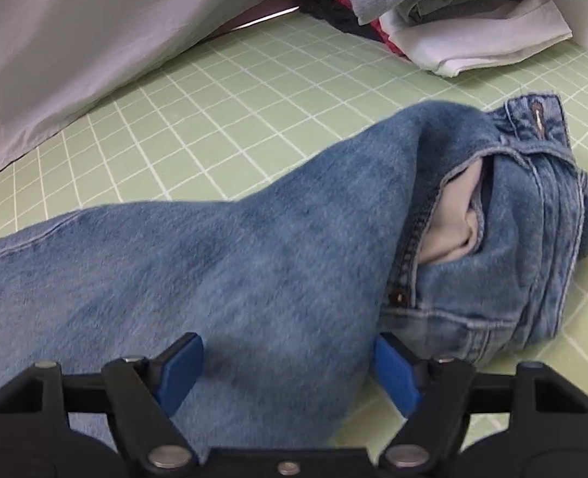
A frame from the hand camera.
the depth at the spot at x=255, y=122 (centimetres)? 38.2 cm, roughly.
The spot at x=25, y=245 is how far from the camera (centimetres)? It's about 31.1 cm away.
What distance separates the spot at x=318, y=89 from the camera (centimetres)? Looks like 40.6 cm.
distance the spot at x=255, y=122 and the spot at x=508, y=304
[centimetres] Roughly 28.7 cm in a straight line.
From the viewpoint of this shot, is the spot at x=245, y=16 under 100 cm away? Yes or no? Yes
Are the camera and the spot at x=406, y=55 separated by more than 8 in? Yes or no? Yes
